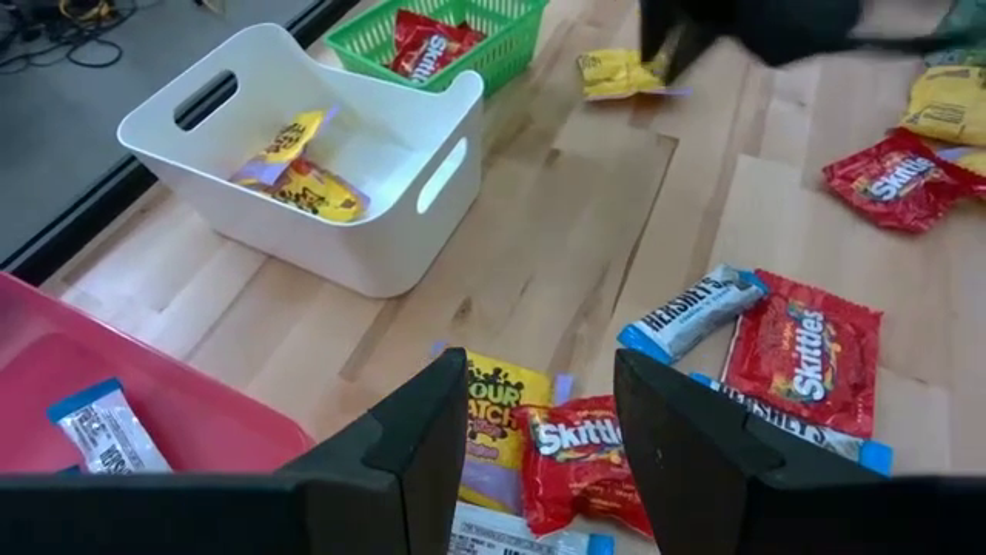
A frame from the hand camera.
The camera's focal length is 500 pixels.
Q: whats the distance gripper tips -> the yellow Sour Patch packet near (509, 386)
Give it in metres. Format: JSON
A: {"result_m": 0.156}
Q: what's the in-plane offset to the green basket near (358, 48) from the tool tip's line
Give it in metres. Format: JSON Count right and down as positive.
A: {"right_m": -0.125, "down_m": -0.097}
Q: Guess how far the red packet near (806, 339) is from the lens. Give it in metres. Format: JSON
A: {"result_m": 0.272}
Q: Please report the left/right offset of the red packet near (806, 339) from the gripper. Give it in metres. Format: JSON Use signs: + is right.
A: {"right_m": 0.159}
